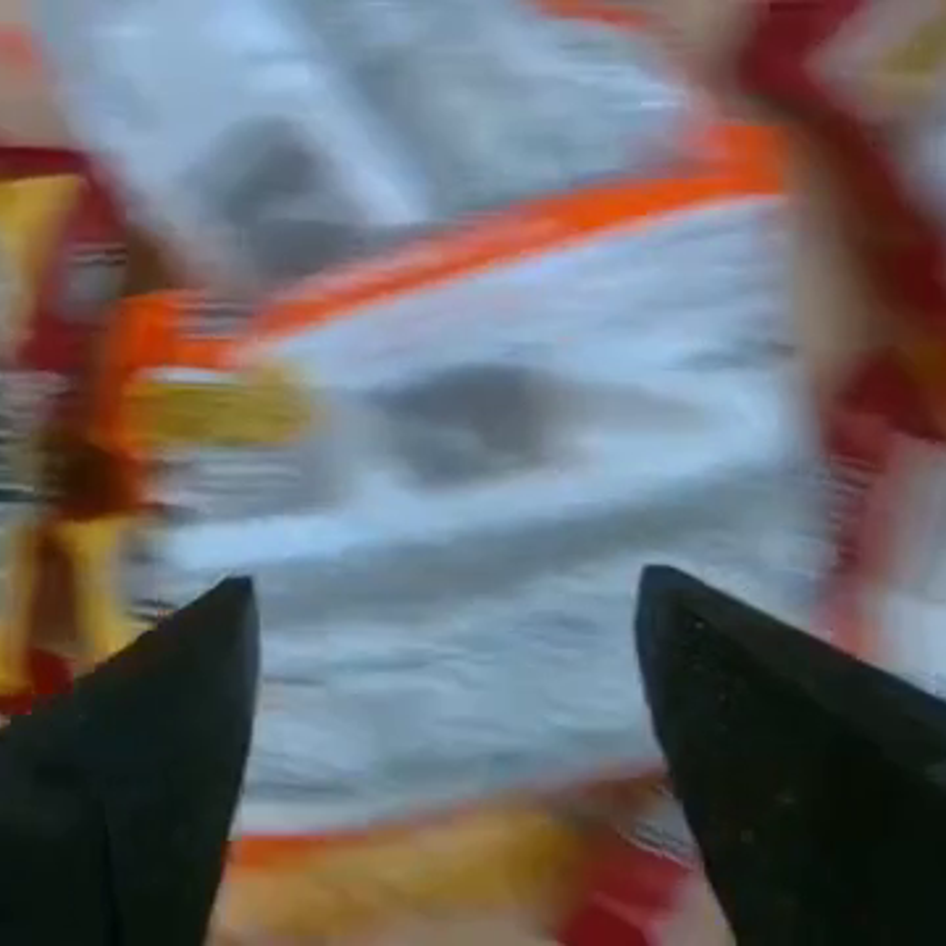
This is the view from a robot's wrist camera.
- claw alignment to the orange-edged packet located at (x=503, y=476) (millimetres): right by 12; up by 3
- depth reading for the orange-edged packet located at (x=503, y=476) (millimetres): 146
